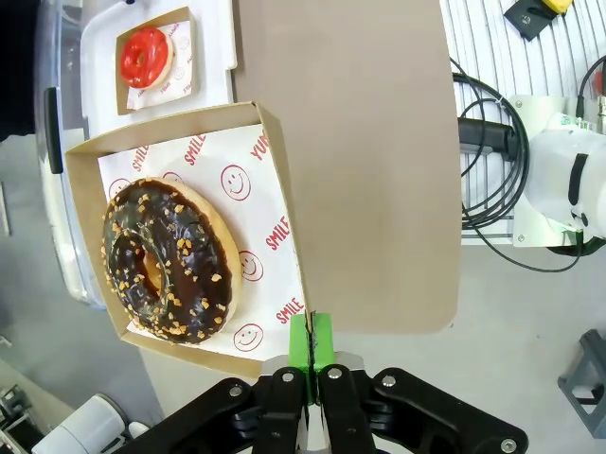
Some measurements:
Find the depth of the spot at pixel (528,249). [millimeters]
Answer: 1077 millimetres
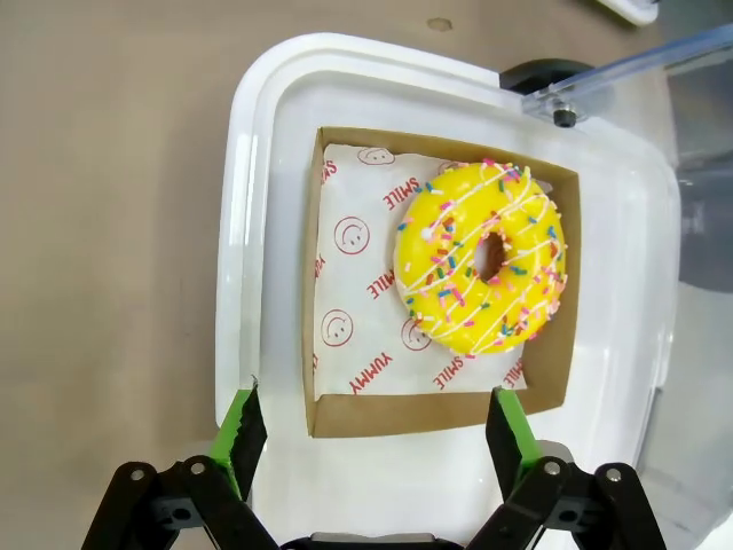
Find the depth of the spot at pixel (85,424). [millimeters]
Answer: 169 millimetres
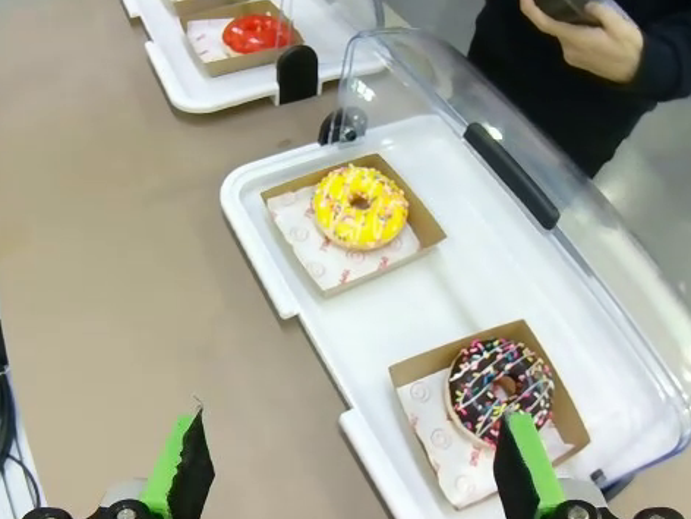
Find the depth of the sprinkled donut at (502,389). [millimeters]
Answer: 419 millimetres
